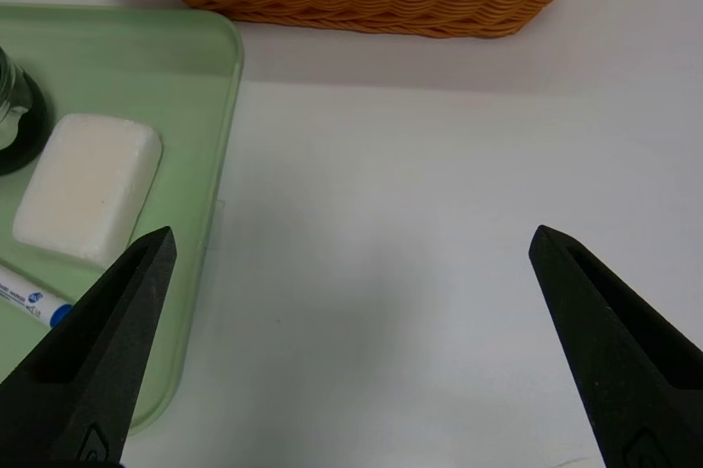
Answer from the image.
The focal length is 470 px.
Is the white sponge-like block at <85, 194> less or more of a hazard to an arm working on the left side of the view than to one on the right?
More.
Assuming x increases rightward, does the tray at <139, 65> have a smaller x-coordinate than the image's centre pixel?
Yes.
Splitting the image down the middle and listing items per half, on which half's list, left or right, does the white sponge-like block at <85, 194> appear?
Left.
